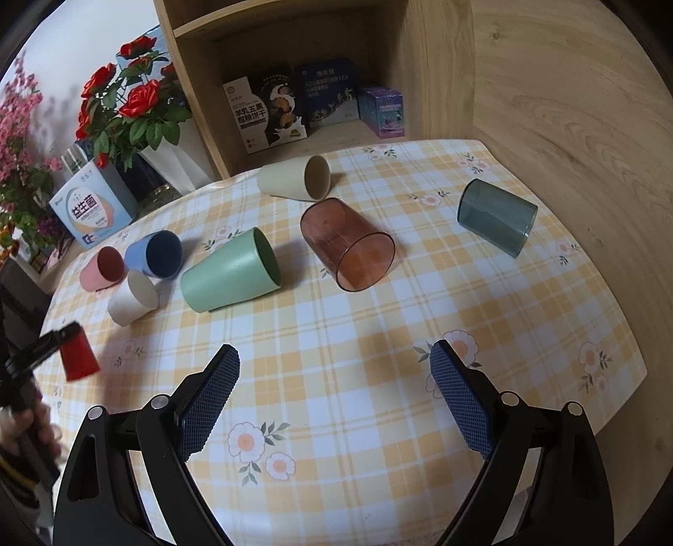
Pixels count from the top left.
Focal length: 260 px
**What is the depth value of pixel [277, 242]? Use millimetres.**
The depth is 342 millimetres.

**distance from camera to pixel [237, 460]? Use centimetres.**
It's about 18.1 centimetres away.

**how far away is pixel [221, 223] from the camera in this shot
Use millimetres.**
Roughly 400 millimetres from the viewpoint.

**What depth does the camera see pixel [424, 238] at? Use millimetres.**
Around 303 millimetres.

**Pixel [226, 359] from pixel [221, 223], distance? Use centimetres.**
roughly 35.7 centimetres

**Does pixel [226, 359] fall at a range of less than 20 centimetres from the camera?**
yep

